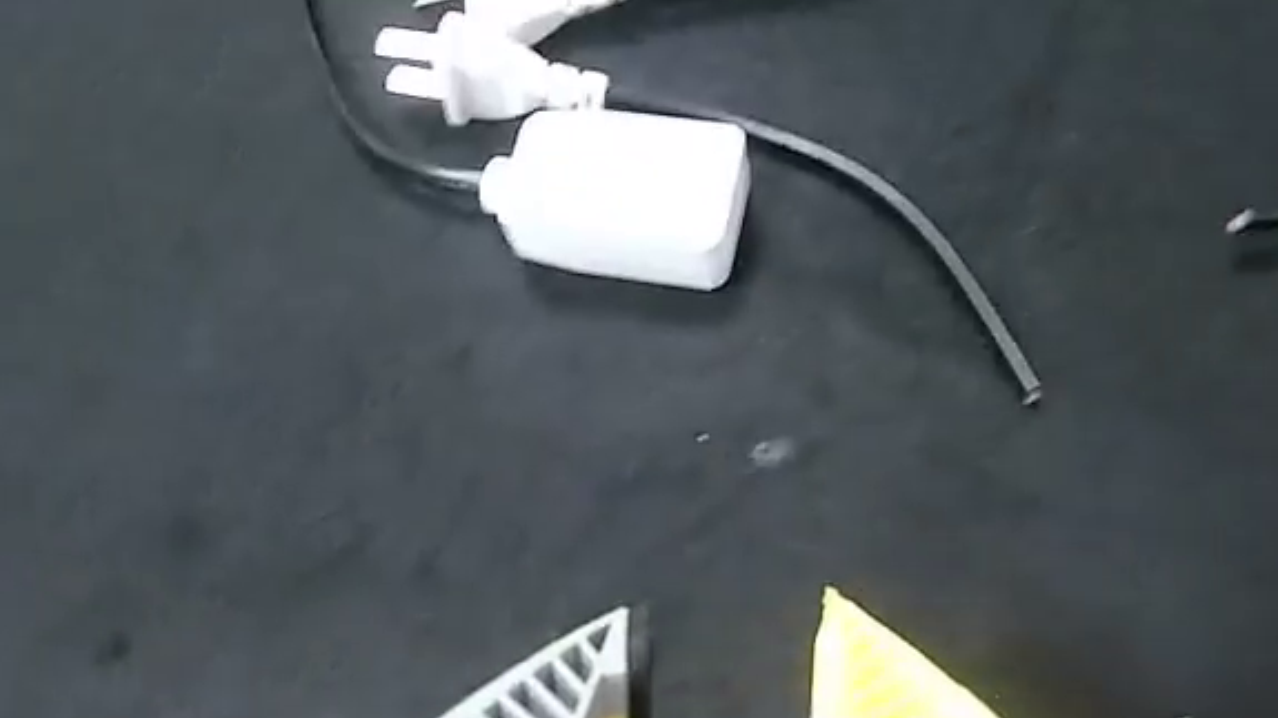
Give your best guess for how wide the white socket block at [610, 194] is. No need to be exact. 34 mm.
Sanity check: how long is the white socket block at [610, 194] really? No need to be exact. 56 mm.
what depth is the small white plug at [481, 74] at
No need to be exact. 234 mm.
